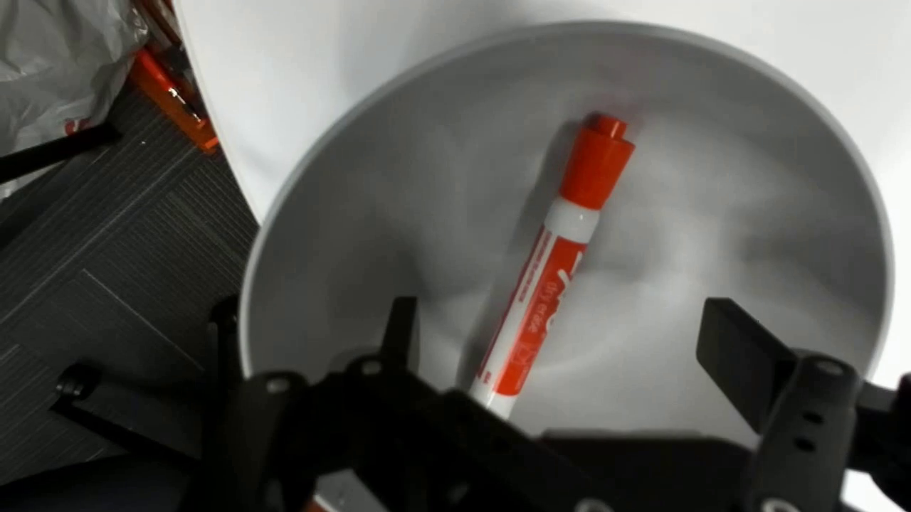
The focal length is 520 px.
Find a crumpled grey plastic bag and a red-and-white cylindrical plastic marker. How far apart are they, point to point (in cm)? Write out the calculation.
Crumpled grey plastic bag: pixel (60, 68), depth ≈ 71.7 cm
Red-and-white cylindrical plastic marker: pixel (544, 296), depth ≈ 17.9 cm
Gap across the image ≈ 63.8 cm
Depth gap = 71.7 − 17.9 = 53.8 cm
Total distance = √(gap across the image² + depth gap²) = √(63.8² + 53.8²) = 83.5 cm
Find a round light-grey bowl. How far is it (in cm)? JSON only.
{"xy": [442, 163], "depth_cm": 17.0}
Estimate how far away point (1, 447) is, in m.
1.192
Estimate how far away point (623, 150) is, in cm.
16.0
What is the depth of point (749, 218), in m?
0.165
